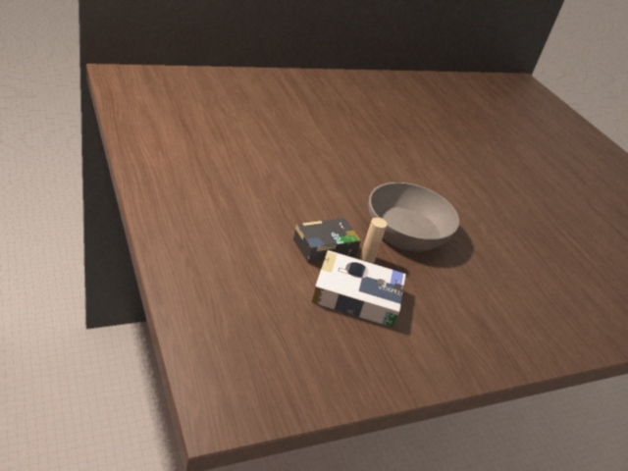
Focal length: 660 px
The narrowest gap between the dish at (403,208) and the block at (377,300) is 74 mm.
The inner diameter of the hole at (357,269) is 33 mm.
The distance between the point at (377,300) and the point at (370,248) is 109 mm.
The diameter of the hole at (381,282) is 16 mm.
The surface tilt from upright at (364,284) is 90°.
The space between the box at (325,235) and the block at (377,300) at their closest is 10 mm.
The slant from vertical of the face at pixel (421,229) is 90°.
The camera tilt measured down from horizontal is 38°.
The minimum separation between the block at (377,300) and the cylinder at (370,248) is 35 mm.
